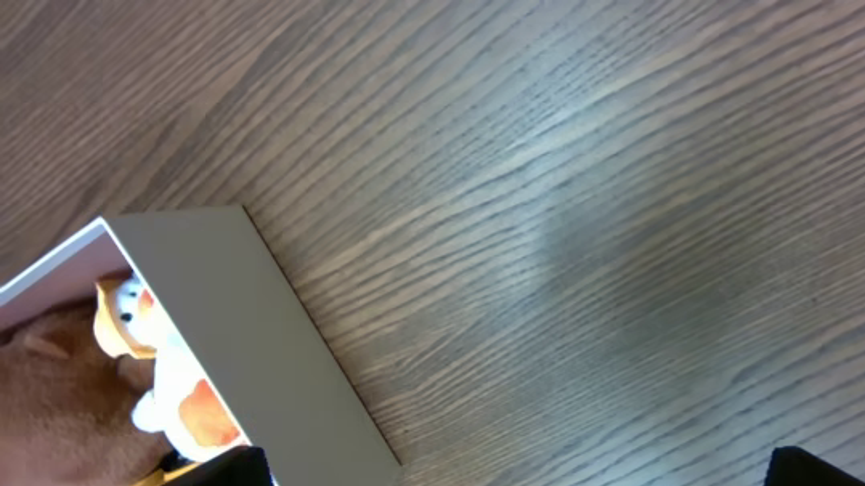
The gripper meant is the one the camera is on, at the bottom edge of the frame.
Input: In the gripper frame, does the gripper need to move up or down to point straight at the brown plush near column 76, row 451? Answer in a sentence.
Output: For pointing at the brown plush near column 76, row 451, the required vertical shift in the gripper's own frame is down.
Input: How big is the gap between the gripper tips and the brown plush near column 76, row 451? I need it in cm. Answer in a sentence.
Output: Distance from the claw tips to the brown plush is estimated at 31 cm.
